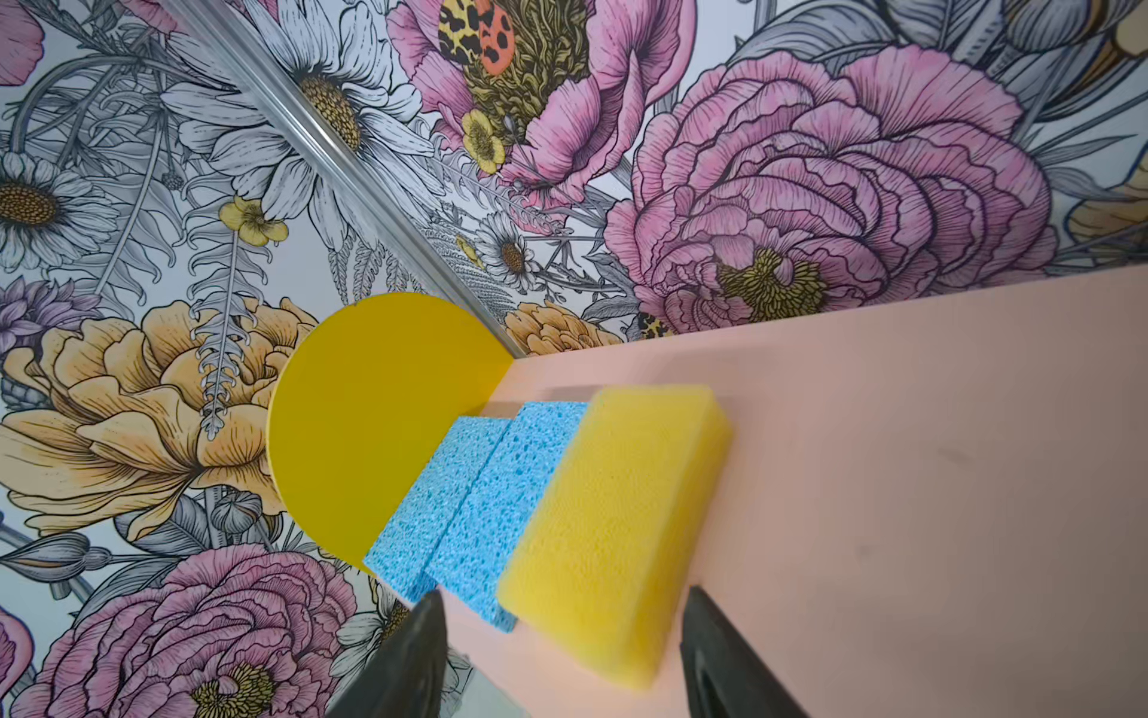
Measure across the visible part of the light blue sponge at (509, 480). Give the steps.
Real span ≈ 12.2 cm
Edge pixels: (467, 605), (535, 403)
Apparent span = √((535 - 467)² + (605 - 403)²) = 213 px
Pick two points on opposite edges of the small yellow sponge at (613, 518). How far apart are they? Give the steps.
Real span ≈ 6.9 cm
Edge pixels: (543, 496), (693, 545)
Apparent span = √((693 - 543)² + (545 - 496)²) = 158 px
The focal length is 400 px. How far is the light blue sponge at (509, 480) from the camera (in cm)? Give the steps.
Depth = focal length · real span / apparent span = 400 · 12.2 / 213 = 22.9 cm
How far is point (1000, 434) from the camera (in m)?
0.12
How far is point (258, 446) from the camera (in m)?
0.53
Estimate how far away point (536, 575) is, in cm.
16.8
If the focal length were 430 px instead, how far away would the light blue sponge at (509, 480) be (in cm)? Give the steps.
Depth = focal length · real span / apparent span = 430 · 12.2 / 213 = 24.6 cm
